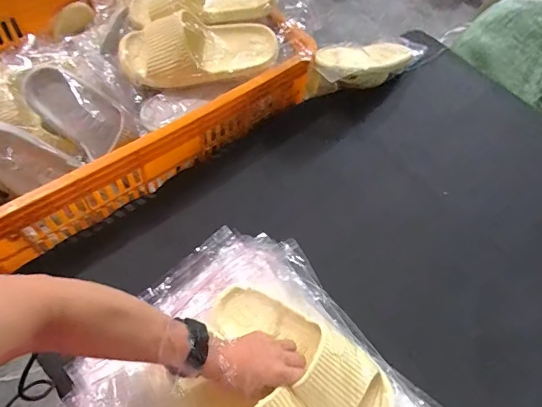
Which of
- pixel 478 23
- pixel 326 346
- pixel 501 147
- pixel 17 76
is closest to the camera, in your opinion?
pixel 326 346

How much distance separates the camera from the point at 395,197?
0.734 m

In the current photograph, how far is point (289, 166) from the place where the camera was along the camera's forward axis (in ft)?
2.339

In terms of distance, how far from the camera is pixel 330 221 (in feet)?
2.359

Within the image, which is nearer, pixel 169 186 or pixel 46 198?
pixel 46 198

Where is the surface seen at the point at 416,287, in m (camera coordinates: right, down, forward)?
(0.253, 0.146, 0.707)

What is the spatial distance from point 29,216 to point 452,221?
2.213 ft

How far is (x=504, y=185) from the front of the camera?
0.738m

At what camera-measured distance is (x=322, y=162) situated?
735mm

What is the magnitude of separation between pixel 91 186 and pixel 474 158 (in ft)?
2.174

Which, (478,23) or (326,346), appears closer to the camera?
(326,346)

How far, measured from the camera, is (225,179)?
2.222 feet

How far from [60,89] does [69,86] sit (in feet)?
0.063

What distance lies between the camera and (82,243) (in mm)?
629

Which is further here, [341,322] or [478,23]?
[478,23]

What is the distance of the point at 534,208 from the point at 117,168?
2.292 ft

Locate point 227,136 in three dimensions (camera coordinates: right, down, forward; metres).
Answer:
(-0.079, -0.121, 0.736)

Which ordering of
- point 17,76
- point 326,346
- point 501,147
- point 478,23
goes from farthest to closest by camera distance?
point 478,23, point 501,147, point 17,76, point 326,346

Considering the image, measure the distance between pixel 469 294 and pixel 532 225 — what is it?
0.163 meters

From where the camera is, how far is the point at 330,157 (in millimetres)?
741

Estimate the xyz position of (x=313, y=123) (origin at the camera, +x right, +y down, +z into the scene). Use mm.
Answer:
(77, -147, 754)

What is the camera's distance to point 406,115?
79.7 centimetres

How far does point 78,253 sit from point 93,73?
31.5 centimetres
